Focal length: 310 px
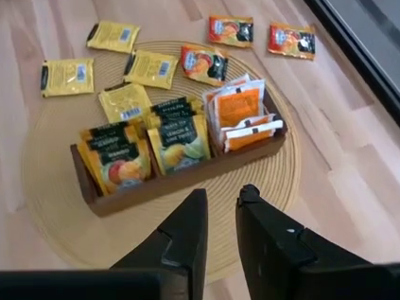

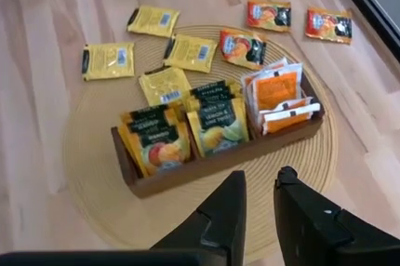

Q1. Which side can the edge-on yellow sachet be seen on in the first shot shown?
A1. Left.

